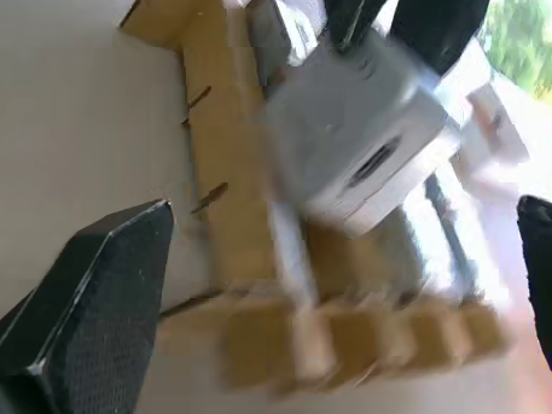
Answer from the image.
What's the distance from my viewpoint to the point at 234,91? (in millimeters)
184 mm.
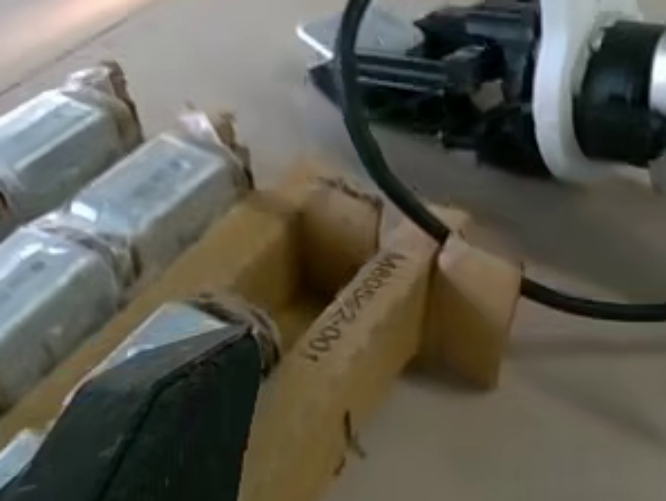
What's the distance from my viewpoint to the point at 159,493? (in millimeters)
75 mm.
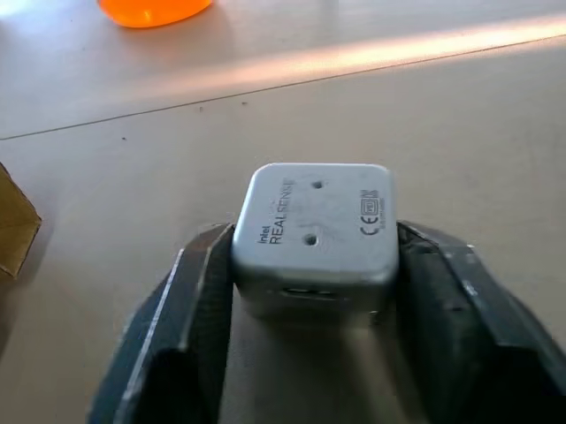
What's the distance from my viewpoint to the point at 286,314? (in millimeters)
91 mm.
